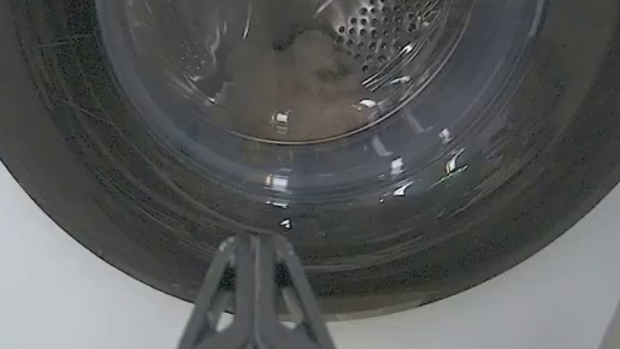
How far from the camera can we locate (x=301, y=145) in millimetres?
499

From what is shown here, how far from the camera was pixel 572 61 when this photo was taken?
0.408m

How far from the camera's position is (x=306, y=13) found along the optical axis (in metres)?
0.451

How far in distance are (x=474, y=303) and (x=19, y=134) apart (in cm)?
41.9

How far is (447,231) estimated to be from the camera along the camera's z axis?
1.493 feet

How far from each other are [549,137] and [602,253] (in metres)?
0.176

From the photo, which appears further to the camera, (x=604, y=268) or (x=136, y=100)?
(x=604, y=268)

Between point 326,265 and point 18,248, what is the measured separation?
0.868 ft

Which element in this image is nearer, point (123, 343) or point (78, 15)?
point (78, 15)

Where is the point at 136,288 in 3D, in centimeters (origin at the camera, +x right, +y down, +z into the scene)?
(-15.6, 10.3, 51.5)

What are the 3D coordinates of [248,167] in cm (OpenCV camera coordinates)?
(-5.2, -0.5, 49.8)

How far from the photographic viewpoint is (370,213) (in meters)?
0.464

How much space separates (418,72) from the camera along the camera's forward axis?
0.475m

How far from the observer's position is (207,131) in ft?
1.587

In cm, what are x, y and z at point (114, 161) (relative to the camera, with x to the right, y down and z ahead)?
(-14.6, -0.9, 43.2)

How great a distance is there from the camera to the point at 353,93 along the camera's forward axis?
0.481 m

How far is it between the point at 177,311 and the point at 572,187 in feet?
1.134

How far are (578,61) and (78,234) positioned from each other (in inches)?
14.91

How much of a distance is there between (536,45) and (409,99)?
10.1 cm

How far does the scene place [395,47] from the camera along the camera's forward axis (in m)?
0.465

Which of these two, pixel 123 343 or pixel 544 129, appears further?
pixel 123 343
